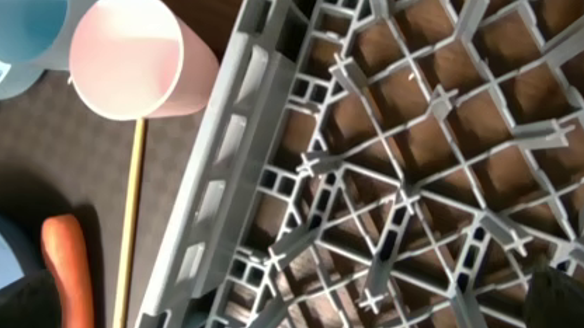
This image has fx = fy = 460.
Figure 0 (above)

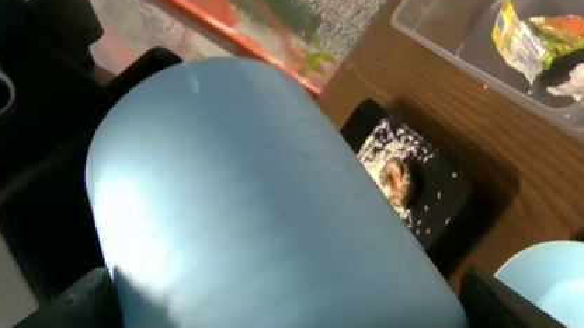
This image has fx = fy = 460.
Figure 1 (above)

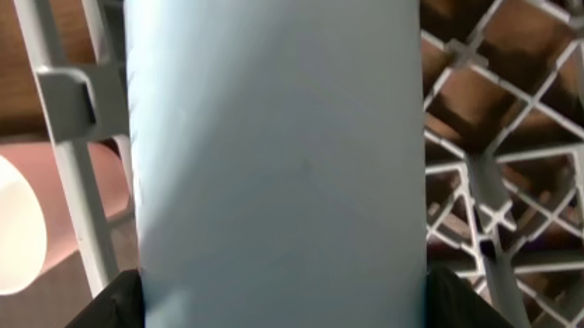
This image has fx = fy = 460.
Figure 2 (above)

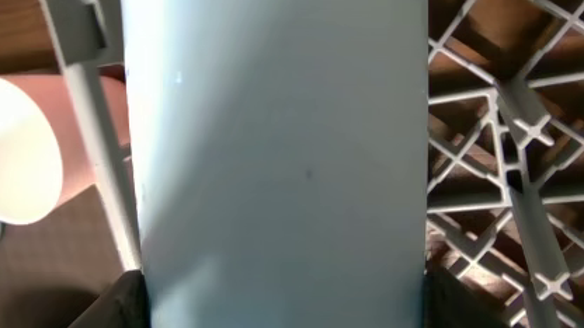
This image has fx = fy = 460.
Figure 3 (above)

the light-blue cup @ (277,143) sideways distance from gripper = left by 0.2 centimetres
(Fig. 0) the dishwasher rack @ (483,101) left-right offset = right by 12.0 centimetres
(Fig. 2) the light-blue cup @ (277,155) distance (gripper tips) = 3.8 centimetres
